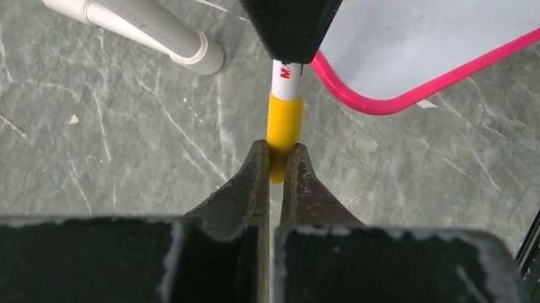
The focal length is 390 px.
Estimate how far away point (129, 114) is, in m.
0.408
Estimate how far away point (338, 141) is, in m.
0.348
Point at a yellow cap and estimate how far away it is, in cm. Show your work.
Location: (284, 111)
Edges: (267, 137), (297, 141)
Span in the image = sqrt((297 - 267)**2 + (141 - 137)**2) = 30 px
Actual span ~ 1.1 cm
Distance from the camera = focal length * actual span / span in the image = 390 * 1.1 / 30 = 14.3 cm
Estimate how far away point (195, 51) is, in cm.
34.1
